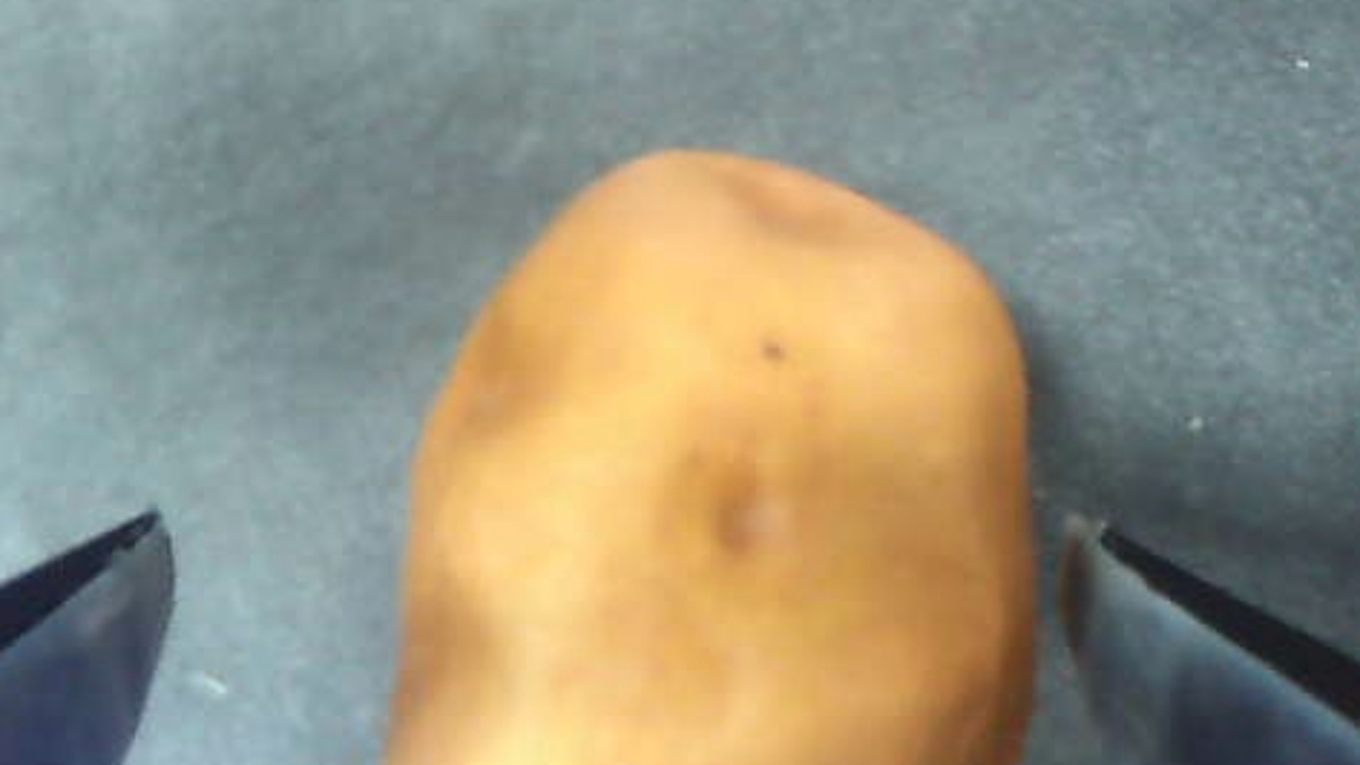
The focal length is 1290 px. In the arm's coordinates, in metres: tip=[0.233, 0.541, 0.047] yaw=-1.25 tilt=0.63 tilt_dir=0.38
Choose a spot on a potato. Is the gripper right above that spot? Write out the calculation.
Potato: pixel (720, 565)
Going straight down, the gripper lands at: (639, 547)
Error right in the image ≈ 0.007 m
Error up in the image ≈ -0.003 m
Image right, in the arm's axes = (cos(yaw), sin(yaw)) = (cos(-1.25), sin(-1.25)) = (0.315, -0.949)
Image up, in the arm's axes = (-sin(yaw), cos(yaw)) = (0.949, 0.315)
Move = error right × image right + error up × image up = 0.007 × (0.315, -0.949) + (-0.003) × (0.949, 0.315) = (-0.001, -0.008) m
Goal = tip + move = (0.233, 0.541) + (-0.001, -0.008) = (0.232, 0.533) m
Distance to move = √((-0.001)² + (-0.008)²) = 0.008 m
Lined up (within 0.02 m)? 0.008 < 0.02, so yes
